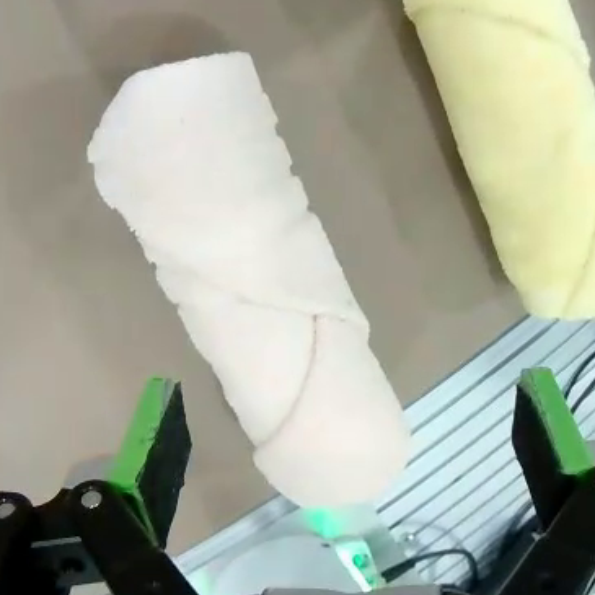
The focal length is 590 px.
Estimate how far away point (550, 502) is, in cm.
9.8
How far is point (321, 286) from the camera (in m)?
0.245
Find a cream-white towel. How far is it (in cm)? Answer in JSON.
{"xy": [230, 246], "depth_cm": 22.1}
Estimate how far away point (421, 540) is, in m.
0.554
